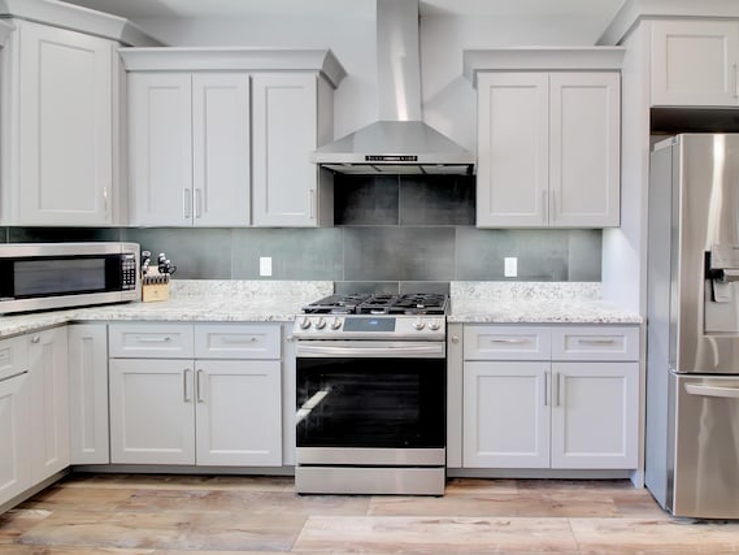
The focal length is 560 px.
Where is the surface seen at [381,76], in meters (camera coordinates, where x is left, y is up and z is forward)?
(-0.07, 1.14, 3.16)

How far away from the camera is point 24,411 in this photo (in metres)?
2.54

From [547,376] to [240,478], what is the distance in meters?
1.66

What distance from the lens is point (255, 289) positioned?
352cm

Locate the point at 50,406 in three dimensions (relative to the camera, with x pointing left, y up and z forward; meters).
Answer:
(1.53, -0.62, 2.70)

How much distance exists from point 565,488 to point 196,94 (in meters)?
2.87

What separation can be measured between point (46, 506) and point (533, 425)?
237cm

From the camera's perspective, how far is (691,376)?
246 centimetres

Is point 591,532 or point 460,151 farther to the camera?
point 460,151

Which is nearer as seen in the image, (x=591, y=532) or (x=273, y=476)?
(x=591, y=532)

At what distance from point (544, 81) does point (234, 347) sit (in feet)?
7.08

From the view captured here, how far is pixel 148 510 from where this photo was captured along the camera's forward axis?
2.62 m

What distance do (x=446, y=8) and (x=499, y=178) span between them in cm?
110

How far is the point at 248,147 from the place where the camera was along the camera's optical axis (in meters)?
3.13

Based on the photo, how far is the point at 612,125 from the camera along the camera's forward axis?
298cm

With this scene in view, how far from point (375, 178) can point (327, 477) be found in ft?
5.81

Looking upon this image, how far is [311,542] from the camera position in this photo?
233cm

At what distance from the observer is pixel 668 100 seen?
2721 millimetres

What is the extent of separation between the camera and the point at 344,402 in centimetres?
273

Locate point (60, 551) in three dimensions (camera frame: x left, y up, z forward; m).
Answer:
(1.25, -1.11, 2.27)
